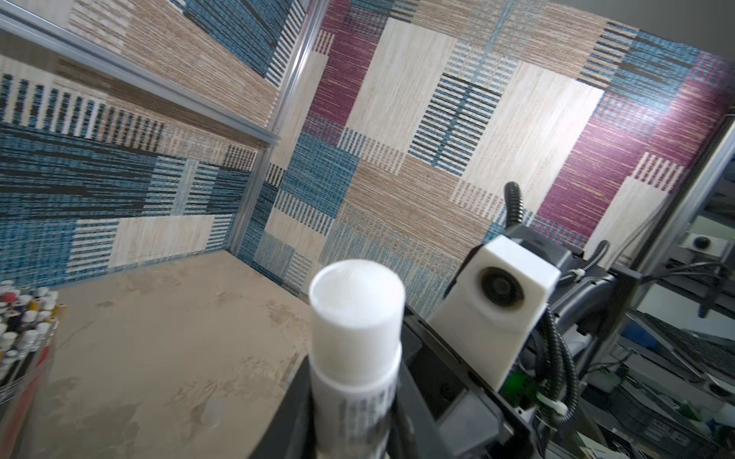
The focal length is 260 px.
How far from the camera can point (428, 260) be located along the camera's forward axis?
0.732 meters

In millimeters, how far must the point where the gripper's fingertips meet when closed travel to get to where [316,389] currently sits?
31

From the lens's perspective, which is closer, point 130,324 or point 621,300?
point 621,300

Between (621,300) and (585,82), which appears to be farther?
(585,82)

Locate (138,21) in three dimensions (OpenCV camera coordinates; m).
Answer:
(-0.353, -0.310, 0.423)

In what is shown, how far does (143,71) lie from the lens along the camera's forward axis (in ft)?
1.374

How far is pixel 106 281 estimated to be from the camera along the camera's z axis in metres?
0.511

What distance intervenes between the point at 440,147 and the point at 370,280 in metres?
0.712

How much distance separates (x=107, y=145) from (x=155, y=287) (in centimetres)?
27.6

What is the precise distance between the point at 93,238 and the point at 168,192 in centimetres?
16.1

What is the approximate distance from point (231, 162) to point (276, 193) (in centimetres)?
16.1

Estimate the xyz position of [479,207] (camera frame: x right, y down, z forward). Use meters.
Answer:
(0.340, -0.035, 0.688)

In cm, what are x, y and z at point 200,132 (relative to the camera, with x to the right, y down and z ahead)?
(-37.0, -20.2, 62.6)

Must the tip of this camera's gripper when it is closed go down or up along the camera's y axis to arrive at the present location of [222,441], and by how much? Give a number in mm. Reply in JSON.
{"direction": "down", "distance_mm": 234}

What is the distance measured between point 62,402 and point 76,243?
29.0 cm

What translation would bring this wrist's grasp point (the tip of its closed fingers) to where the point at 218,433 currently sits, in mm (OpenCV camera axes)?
(-189, 228, 268)

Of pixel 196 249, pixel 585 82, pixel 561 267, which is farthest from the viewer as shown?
pixel 196 249

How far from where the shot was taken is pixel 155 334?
45.6cm

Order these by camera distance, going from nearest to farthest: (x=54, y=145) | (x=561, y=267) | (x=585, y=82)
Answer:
(x=561, y=267) → (x=54, y=145) → (x=585, y=82)

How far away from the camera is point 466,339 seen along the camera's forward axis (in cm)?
15.4

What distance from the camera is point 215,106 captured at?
0.561 m

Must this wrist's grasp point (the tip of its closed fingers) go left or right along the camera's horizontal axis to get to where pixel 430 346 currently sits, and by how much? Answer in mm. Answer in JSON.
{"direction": "right", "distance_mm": 47}

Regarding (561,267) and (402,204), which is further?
(402,204)

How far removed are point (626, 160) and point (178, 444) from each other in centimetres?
99.6

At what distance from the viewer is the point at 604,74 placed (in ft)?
1.968

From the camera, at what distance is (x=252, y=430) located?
38.6 cm

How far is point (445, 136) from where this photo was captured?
69.8 cm
